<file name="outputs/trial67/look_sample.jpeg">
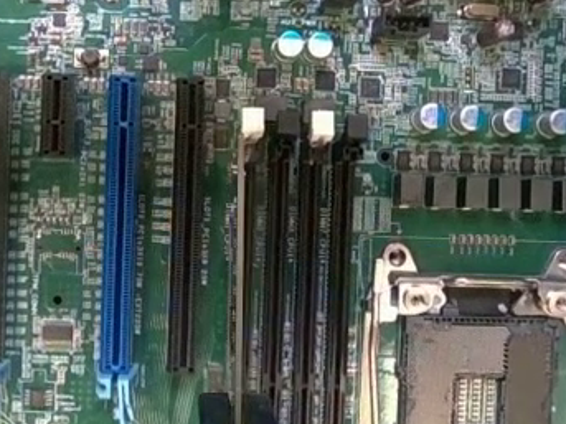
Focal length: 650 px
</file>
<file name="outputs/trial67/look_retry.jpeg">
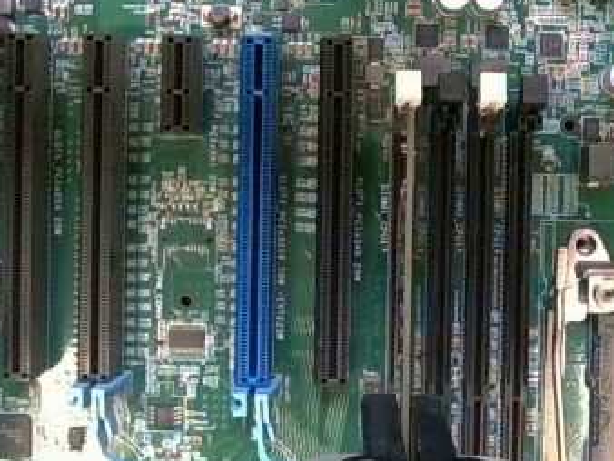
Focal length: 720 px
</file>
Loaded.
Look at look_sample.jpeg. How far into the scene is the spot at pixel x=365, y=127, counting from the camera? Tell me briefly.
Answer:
I'd estimate 19.4 cm.
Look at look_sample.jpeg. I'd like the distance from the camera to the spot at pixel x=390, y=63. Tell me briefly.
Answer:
I'd estimate 21.5 cm.
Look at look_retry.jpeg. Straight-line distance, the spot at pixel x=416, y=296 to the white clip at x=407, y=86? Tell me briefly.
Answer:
Straight line: 5.5 cm.
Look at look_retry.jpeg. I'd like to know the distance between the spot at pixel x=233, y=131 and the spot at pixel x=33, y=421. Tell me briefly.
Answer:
Best guess: 9.5 cm.
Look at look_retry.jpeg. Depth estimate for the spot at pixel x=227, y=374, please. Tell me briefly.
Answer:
Looks like 19.6 cm.
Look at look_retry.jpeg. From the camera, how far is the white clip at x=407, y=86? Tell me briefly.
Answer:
About 17.2 cm.
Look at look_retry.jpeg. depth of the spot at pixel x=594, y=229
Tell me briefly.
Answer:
It's about 18.8 cm away.
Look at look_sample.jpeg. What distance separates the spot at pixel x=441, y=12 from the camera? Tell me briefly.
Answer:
21.8 cm from the camera.
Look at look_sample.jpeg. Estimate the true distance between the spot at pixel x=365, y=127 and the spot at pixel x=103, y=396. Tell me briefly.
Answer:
10.9 cm
